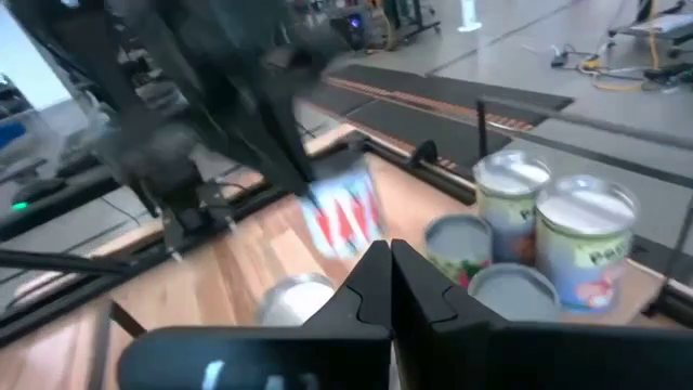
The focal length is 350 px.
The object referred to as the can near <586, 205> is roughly 12 cm long.
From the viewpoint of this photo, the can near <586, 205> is 27 cm away.
